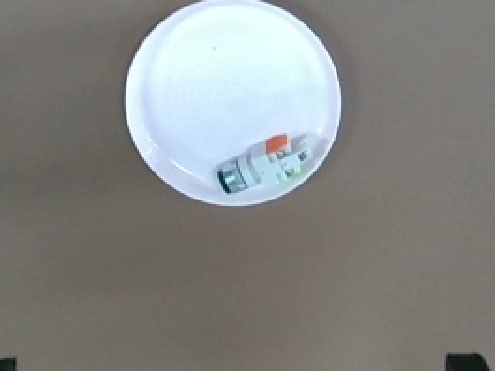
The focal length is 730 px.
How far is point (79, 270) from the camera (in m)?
0.681
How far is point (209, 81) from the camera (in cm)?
63.2
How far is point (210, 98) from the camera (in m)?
0.635
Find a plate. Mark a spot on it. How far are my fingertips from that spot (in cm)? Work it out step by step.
Where the fingertips would meet: pixel (231, 369), depth ≈ 16.4 cm
Plate: pixel (231, 75), depth ≈ 63.1 cm
Ahead = object depth − fingertip depth = 63.1 − 16.4 = 46.7 cm
Right of the fingertips ≈ -3.1 cm
Down from the fingertips ≈ -8.6 cm
Total distance = √(ahead² + right² + down²) = √(46.7² + (-3.1)² + (-8.6)²) = 47.6 cm
